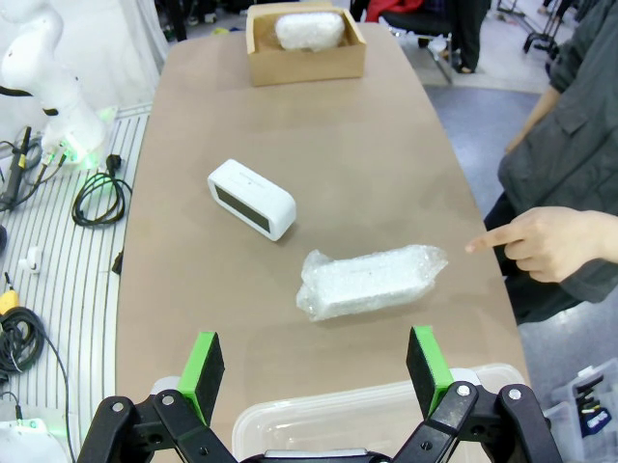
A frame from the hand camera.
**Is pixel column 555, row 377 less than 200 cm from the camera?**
Yes

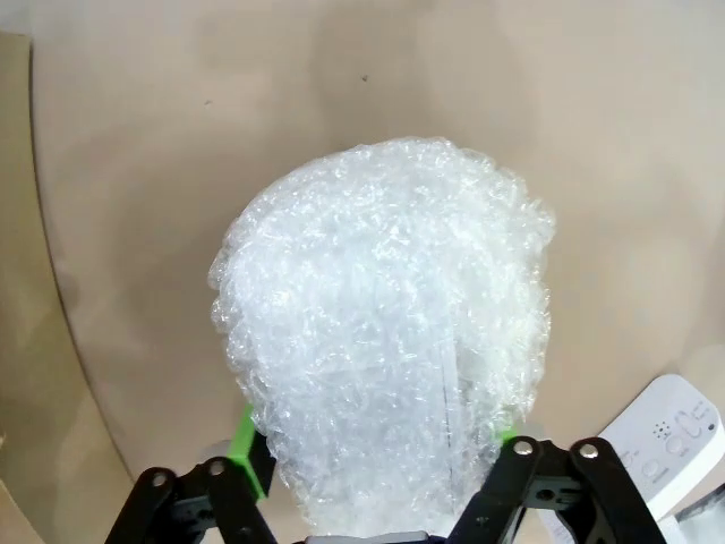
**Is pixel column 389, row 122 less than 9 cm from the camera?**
No

